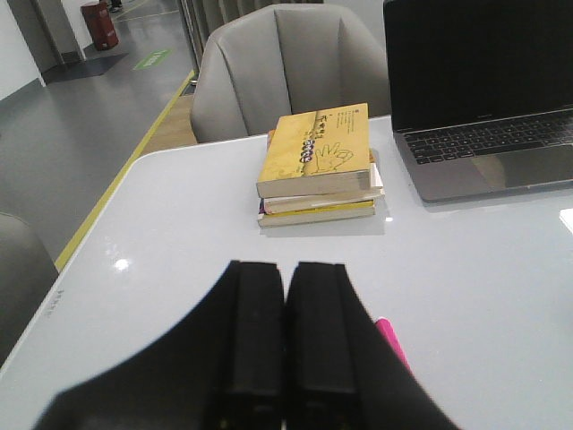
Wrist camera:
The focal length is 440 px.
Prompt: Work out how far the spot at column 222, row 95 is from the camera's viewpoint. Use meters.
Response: 1.029 meters.

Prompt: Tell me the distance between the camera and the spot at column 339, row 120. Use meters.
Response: 0.674 meters.

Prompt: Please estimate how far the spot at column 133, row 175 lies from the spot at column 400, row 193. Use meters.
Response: 0.471 meters.

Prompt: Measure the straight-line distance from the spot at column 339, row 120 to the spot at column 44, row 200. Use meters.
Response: 2.271 meters.

